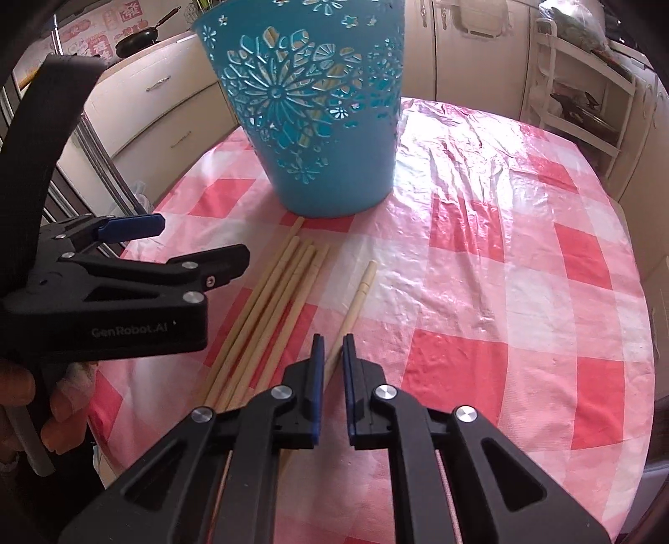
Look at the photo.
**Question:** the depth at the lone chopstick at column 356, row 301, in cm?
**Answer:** 14.5 centimetres

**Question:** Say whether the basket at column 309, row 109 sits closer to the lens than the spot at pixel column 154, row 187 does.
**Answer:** yes

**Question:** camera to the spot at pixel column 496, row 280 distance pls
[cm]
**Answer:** 13.6 centimetres

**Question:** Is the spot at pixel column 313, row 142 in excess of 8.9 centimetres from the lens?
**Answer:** yes

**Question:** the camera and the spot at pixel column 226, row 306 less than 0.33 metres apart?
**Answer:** yes

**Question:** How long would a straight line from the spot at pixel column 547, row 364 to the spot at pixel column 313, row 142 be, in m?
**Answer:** 0.181 metres

